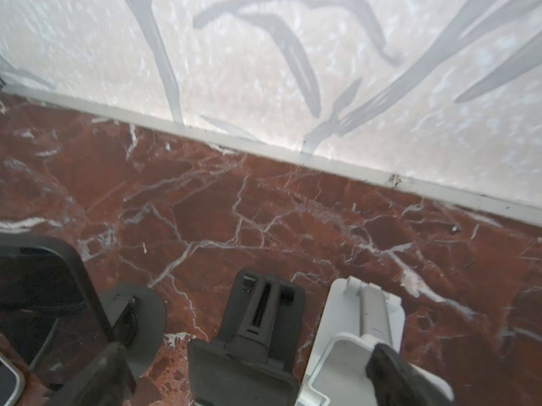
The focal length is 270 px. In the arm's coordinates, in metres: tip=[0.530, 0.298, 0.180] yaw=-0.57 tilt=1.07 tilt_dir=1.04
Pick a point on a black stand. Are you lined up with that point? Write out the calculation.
Black stand: pixel (245, 354)
Spot straight below the gripper: (251, 371)
Offset right in the picture ≈ -0.005 m
Offset up in the picture ≈ 0.009 m
Picture right, in the arm's axes = (cos(yaw), sin(yaw)) = (cos(-0.57), sin(-0.57)) = (0.842, -0.540)
Picture up, in the arm's axes = (-sin(yaw), cos(yaw)) = (0.540, 0.842)
Move = offset right × picture right + offset up × picture up = -0.005 × (0.842, -0.540) + 0.009 × (0.540, 0.842) = (0.001, 0.010) m
New position = tip + move = (0.530, 0.298) + (0.001, 0.010) = (0.531, 0.308) m
Length of the move = √(0.001² + 0.010²) = 0.010 m
Lined up (within 0.02 m)? 0.010 < 0.02, so yes
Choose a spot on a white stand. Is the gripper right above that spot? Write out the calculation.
White stand: pixel (337, 313)
Spot straight below the gripper: (251, 371)
Offset right in the picture ≈ 0.075 m
Offset up in the picture ≈ 0.047 m
Picture right, in the arm's axes = (cos(yaw), sin(yaw)) = (cos(-0.57), sin(-0.57)) = (0.842, -0.540)
Picture up, in the arm's axes = (-sin(yaw), cos(yaw)) = (0.540, 0.842)
Move = offset right × picture right + offset up × picture up = 0.075 × (0.842, -0.540) + 0.047 × (0.540, 0.842) = (0.089, -0.001) m
New position = tip + move = (0.530, 0.298) + (0.089, -0.001) = (0.619, 0.297) m
Length of the move = √(0.089² + (-0.001)²) = 0.089 m
Lined up (within 0.02 m)? 0.089 ≥ 0.02, so no
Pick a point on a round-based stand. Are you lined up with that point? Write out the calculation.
Round-based stand: pixel (138, 313)
Spot straight below the gripper: (251, 371)
Offset right in the picture ≈ -0.116 m
Offset up in the picture ≈ 0.054 m
Picture right, in the arm's axes = (cos(yaw), sin(yaw)) = (cos(-0.57), sin(-0.57)) = (0.842, -0.540)
Picture up, in the arm's axes = (-sin(yaw), cos(yaw)) = (0.540, 0.842)
Move = offset right × picture right + offset up × picture up = -0.116 × (0.842, -0.540) + 0.054 × (0.540, 0.842) = (-0.069, 0.108) m
New position = tip + move = (0.530, 0.298) + (-0.069, 0.108) = (0.461, 0.406) m
Length of the move = √((-0.069)² + 0.108²) = 0.128 m
Lined up (within 0.02 m)? 0.128 ≥ 0.02, so no
